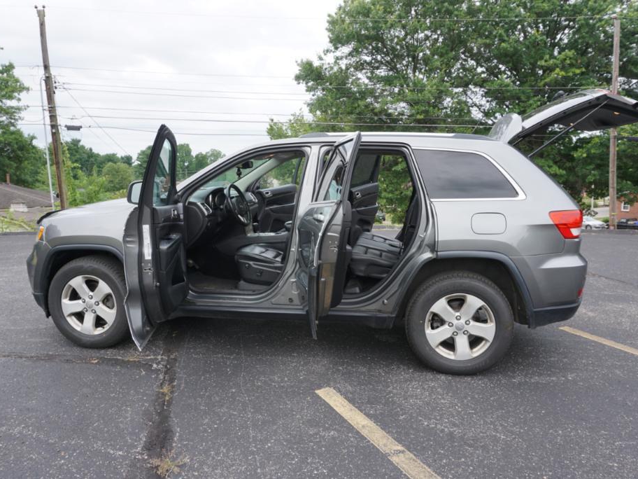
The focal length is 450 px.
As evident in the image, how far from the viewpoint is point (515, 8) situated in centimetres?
2322

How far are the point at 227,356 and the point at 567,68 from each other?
81.0ft

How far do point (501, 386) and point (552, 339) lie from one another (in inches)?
51.9

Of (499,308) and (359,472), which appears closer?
(359,472)

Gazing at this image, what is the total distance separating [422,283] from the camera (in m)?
3.35

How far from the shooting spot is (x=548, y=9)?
22.7 meters

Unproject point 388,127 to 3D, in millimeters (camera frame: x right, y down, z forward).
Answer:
(3866, -6186, 24744)

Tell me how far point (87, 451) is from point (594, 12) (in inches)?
1094

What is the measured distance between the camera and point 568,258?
320 centimetres

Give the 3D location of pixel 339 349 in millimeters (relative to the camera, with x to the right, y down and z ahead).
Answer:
(177, 940, 3815)

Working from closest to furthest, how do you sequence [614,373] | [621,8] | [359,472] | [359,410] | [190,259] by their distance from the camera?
1. [359,472]
2. [359,410]
3. [614,373]
4. [190,259]
5. [621,8]

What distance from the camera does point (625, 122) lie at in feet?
12.8

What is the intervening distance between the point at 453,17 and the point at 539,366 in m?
24.4

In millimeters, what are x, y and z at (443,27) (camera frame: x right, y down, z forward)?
(6698, -11341, 23848)

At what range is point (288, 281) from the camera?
348 cm

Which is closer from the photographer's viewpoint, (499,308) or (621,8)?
(499,308)

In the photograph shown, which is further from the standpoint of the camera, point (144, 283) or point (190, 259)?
point (190, 259)

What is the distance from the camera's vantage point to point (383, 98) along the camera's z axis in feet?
78.1

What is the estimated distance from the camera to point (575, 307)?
3.25 metres

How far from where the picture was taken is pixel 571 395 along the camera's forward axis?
119 inches

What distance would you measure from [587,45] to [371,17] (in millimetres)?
11639

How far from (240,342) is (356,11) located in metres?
25.1

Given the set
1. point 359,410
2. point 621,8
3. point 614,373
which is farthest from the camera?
point 621,8
